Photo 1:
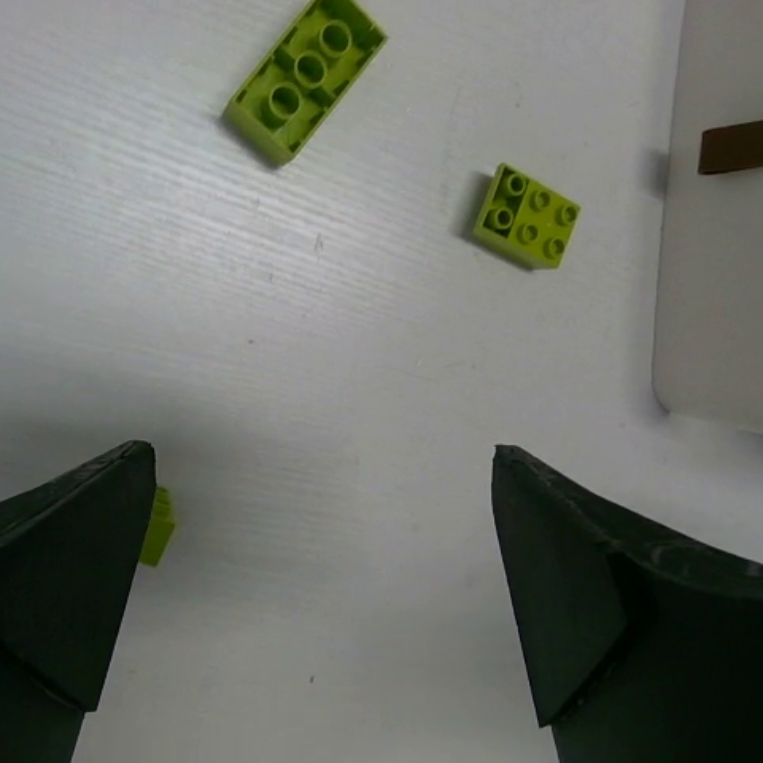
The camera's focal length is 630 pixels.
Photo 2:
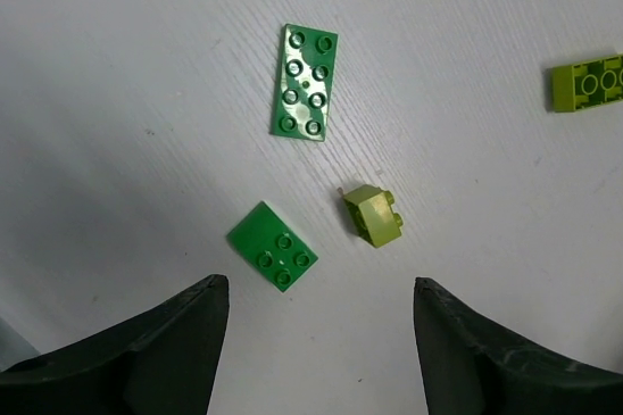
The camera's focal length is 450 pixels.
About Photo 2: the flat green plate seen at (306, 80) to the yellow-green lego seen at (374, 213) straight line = 9 cm
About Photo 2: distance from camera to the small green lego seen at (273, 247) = 27 cm
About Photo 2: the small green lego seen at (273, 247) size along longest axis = 5 cm
